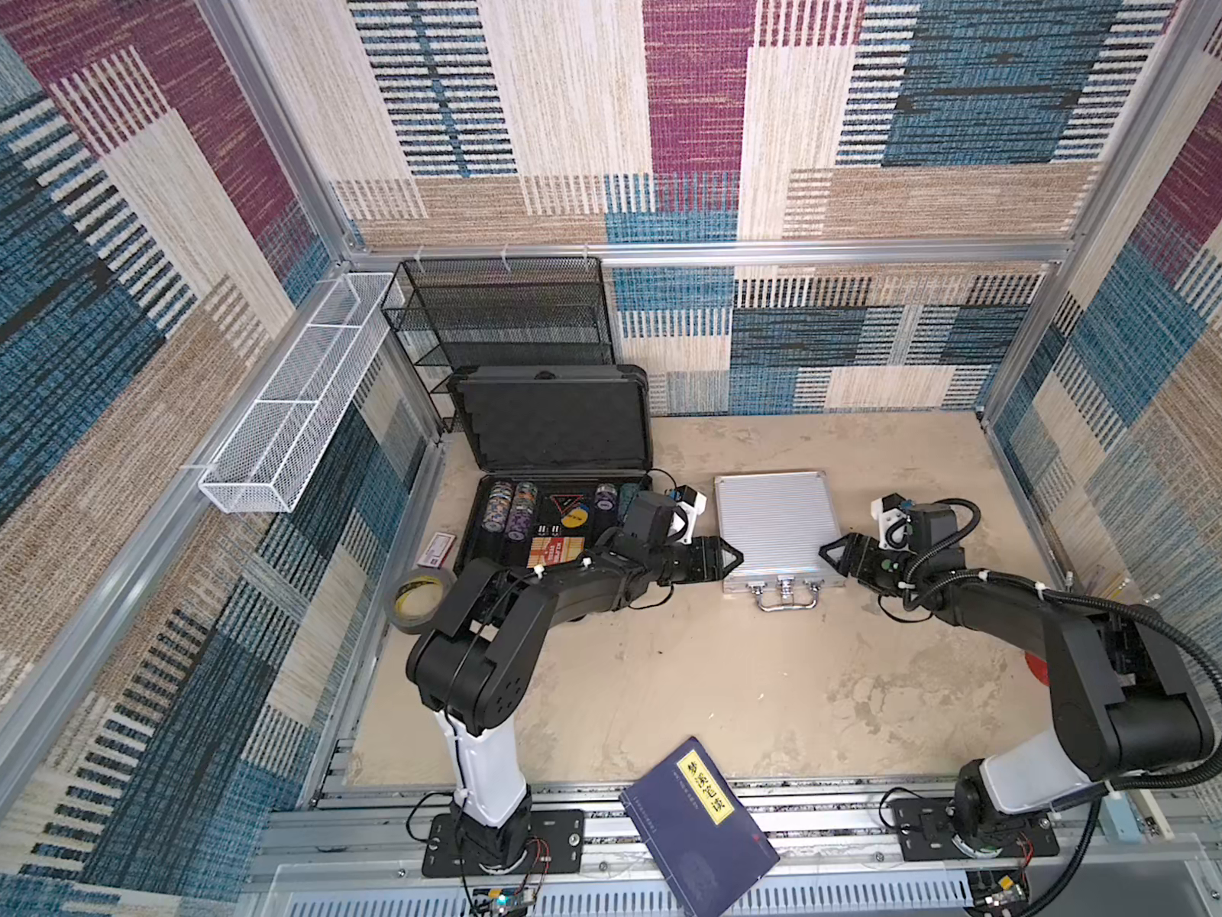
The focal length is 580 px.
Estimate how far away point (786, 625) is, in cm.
94.4
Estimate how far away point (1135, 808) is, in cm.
74.5
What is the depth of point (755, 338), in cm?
112.7
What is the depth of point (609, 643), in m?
0.930
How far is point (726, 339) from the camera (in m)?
1.129
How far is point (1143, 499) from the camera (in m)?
0.852
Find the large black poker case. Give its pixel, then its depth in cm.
(557, 455), 106.9 cm
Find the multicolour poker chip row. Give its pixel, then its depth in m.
(509, 504), 1.052 m
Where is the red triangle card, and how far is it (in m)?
(564, 502), 1.075 m
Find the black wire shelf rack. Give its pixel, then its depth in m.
(445, 319), 1.076 m
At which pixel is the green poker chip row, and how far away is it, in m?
(628, 497), 1.054 m
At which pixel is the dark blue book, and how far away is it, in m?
(696, 831), 0.756 m
